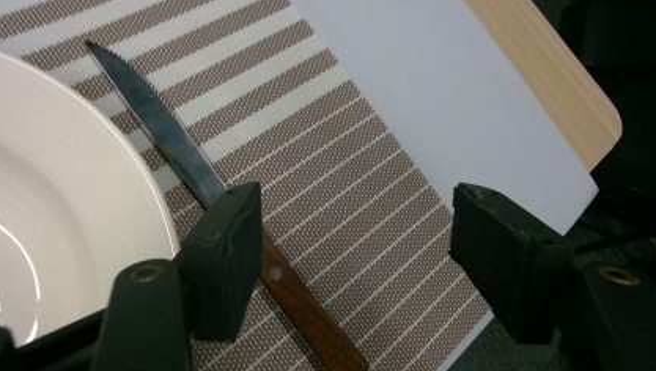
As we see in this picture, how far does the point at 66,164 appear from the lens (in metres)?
0.13

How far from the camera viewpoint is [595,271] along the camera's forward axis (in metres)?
0.06

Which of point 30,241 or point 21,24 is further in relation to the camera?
point 21,24

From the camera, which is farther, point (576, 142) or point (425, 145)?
point (576, 142)

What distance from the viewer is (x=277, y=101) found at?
18.4 centimetres

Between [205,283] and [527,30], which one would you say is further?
[527,30]

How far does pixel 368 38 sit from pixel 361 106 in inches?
1.85

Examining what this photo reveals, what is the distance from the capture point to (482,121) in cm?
21.6

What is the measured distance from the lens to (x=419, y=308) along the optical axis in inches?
7.03

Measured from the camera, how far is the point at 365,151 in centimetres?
19.0

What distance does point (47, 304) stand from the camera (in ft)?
0.41

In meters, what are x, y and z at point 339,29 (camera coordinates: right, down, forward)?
(0.007, -0.094, 0.205)

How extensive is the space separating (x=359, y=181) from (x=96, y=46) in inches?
5.79

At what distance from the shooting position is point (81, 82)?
161mm

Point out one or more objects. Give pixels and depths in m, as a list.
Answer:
- knife (153, 123): 0.163 m

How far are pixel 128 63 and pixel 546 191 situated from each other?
252 mm

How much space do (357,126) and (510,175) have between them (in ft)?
0.34

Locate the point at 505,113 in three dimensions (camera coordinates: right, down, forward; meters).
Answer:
(0.116, -0.047, 0.223)
